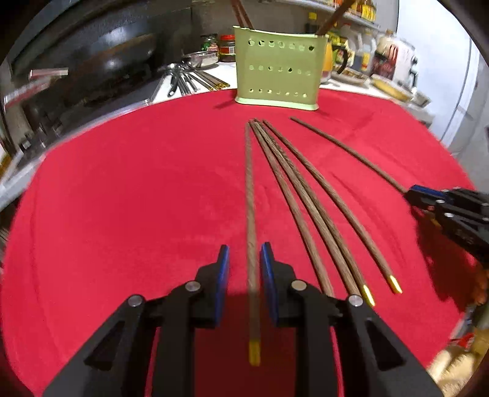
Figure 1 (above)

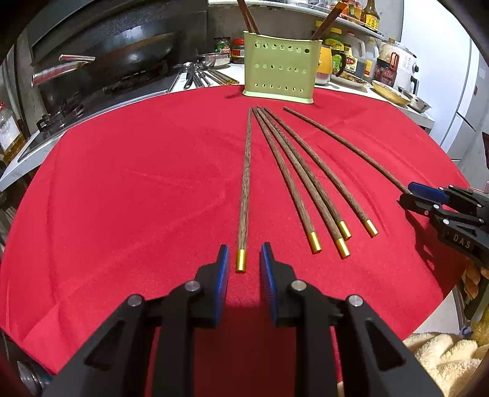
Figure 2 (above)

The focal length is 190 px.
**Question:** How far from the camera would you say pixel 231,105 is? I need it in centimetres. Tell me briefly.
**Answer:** Roughly 28.8 cm.

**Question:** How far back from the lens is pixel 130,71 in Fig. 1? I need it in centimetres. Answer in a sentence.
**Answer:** I'd say 34.8 cm.

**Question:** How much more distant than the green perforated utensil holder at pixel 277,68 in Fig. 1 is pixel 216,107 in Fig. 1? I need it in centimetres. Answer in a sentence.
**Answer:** Pixel 216,107 in Fig. 1 is farther by 4.7 cm.

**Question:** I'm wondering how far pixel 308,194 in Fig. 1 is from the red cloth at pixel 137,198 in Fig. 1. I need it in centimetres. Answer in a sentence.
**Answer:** It's about 16.0 cm.

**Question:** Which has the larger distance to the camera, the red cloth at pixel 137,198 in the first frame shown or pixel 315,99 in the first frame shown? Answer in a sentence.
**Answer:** Pixel 315,99 in the first frame shown is farther.

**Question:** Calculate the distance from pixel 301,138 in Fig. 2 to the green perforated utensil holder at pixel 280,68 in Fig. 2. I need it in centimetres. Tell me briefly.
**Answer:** Straight line: 16.2 cm.

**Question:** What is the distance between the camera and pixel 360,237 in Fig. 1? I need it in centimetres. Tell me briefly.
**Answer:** 13.5 cm or so.

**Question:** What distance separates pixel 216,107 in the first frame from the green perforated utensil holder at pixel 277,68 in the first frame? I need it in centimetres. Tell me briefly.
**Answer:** About 11.3 cm, straight-line.

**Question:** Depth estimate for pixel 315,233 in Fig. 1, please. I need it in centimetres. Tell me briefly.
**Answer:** Depth: 13.9 cm.

